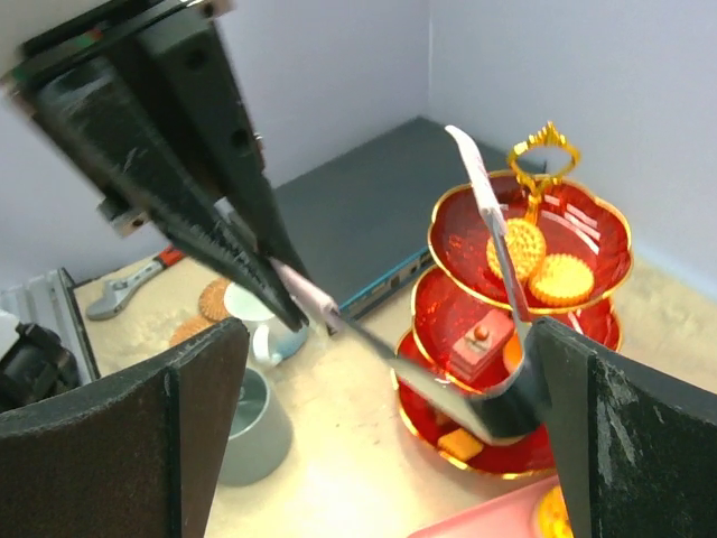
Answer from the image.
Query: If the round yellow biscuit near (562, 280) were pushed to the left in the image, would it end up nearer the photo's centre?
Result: Yes
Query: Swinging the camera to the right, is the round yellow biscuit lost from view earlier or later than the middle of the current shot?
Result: Later
